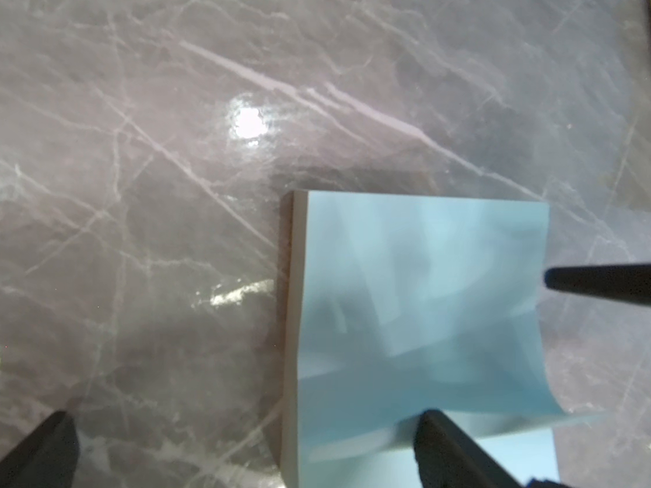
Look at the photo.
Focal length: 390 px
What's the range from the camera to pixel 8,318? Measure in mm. Pixel 8,318 sits about 82 mm away.
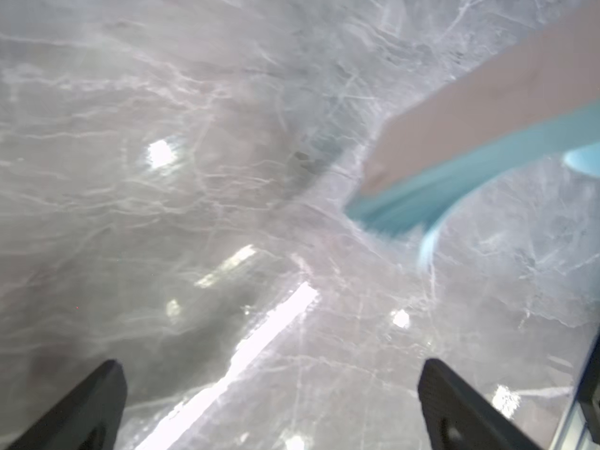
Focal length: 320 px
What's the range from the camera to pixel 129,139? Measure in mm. Pixel 129,139 sits about 108 mm away.
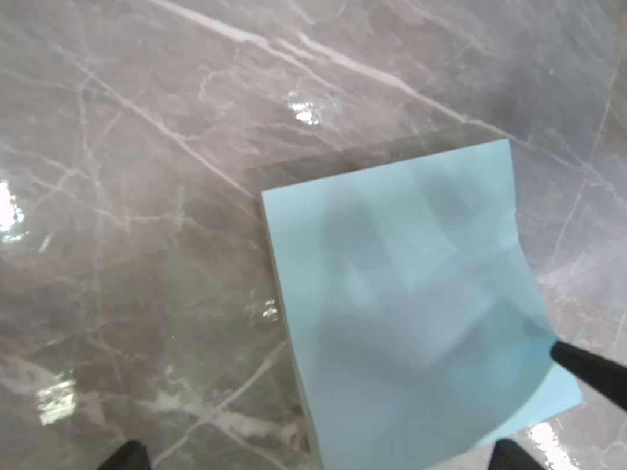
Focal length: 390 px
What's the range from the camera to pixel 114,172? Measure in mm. Pixel 114,172 sits about 101 mm away.
